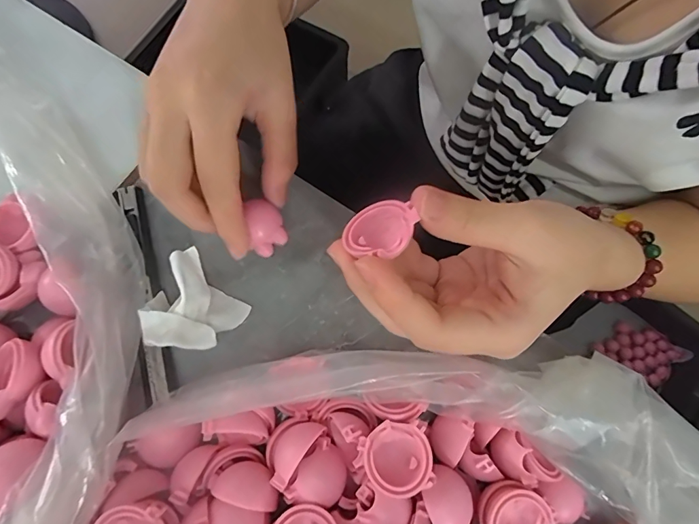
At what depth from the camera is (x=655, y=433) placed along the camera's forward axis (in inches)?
7.08

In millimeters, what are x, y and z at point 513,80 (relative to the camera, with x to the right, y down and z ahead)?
(95, -106, 239)

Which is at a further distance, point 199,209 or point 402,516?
point 199,209

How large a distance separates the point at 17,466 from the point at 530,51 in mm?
307

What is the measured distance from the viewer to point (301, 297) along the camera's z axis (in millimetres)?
232

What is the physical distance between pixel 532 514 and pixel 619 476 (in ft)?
0.144

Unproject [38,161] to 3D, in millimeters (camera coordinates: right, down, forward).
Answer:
(-166, -53, 219)

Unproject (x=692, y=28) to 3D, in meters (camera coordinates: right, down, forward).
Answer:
(0.151, -0.103, 0.181)

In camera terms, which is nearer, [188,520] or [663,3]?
[188,520]

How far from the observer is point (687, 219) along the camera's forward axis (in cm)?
27.3

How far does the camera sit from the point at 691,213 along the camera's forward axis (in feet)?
0.915

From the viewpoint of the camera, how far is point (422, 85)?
1.288ft

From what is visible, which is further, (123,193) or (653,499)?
(123,193)

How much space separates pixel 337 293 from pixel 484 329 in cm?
9.2

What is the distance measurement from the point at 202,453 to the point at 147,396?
4.3cm

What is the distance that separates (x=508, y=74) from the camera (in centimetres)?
24.0

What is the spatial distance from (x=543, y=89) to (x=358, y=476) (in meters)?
0.222

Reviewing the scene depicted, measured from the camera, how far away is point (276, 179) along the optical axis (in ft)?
0.756

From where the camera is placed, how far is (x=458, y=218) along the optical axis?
0.168 metres

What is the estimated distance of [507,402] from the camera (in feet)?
0.585

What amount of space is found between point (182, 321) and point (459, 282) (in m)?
0.139
